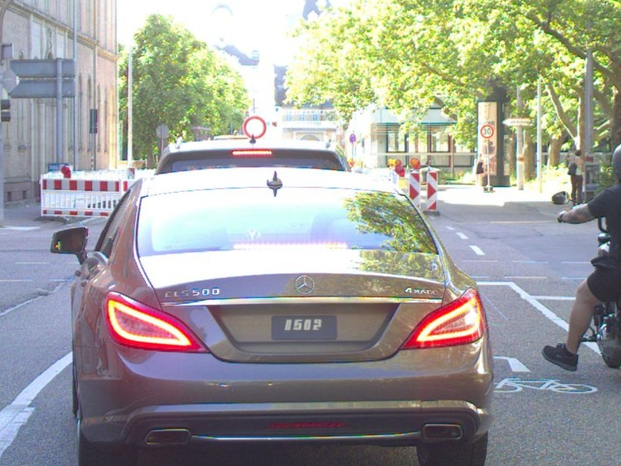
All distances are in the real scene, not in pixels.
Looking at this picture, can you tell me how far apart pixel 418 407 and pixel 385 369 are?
0.70 ft

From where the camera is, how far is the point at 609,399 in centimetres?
1464

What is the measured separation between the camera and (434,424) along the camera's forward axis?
9694 millimetres

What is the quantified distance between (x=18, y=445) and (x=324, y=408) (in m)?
3.21

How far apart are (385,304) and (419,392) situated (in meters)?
0.39

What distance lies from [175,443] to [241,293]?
2.19ft

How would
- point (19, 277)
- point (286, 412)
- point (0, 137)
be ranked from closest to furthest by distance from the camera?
1. point (286, 412)
2. point (19, 277)
3. point (0, 137)

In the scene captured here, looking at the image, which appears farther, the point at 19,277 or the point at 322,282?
the point at 19,277

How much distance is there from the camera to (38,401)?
14.5 metres

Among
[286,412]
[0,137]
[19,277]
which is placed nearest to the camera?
[286,412]

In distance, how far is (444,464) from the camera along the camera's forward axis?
10764mm

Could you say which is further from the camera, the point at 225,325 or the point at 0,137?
the point at 0,137

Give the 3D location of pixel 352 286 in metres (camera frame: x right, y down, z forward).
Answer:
(0.18, 0.22, 9.71)

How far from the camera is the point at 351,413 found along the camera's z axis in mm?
9646

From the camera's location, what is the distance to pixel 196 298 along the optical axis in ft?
31.8

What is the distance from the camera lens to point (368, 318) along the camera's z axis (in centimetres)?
976

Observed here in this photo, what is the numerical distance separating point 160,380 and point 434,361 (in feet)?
3.74

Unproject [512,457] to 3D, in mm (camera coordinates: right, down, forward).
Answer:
(992, 1097, 11479)

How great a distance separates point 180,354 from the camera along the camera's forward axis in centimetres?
968

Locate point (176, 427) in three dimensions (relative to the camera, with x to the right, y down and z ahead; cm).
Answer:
(-55, 79, 954)

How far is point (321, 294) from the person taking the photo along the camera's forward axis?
31.7 ft

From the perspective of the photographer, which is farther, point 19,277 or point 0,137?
point 0,137

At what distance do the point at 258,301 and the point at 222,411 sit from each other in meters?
0.48
